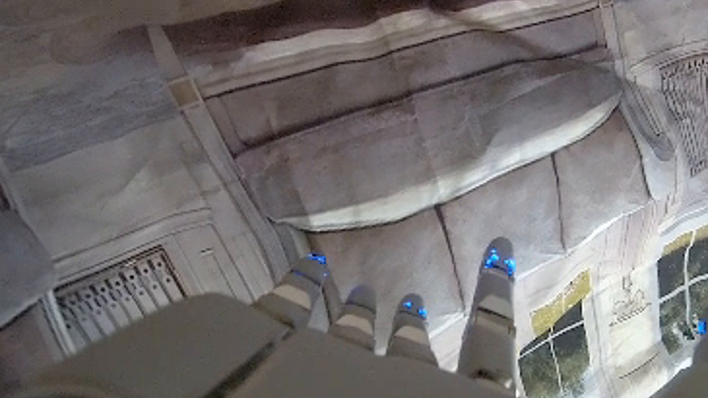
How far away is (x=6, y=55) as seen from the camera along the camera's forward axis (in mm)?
497

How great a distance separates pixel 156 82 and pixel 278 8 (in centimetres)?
13.6

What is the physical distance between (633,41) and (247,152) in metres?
0.595

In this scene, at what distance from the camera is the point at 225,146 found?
1.622 ft

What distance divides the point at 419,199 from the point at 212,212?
9.06 inches

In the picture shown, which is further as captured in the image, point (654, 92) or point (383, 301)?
point (654, 92)

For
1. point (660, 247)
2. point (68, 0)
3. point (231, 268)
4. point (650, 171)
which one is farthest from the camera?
point (660, 247)

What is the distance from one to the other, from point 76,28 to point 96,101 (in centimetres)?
6.0

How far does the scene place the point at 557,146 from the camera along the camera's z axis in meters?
0.557

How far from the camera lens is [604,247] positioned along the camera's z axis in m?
0.633

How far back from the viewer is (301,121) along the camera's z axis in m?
0.490

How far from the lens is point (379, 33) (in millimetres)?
520

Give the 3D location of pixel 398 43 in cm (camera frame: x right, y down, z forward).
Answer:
(5.7, -16.3, 52.2)

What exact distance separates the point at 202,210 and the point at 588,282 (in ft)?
1.912

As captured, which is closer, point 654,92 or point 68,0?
point 68,0

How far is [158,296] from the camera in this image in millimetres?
538

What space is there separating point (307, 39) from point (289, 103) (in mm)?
66

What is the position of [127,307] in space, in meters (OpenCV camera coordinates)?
(-0.234, 0.113, 0.530)

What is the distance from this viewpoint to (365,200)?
499mm

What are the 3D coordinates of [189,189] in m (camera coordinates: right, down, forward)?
(-0.168, -0.005, 0.528)

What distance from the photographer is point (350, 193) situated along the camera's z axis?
19.58 inches

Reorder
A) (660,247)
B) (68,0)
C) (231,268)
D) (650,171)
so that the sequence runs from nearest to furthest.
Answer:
(68,0) < (231,268) < (650,171) < (660,247)

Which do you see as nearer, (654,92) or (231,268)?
(231,268)
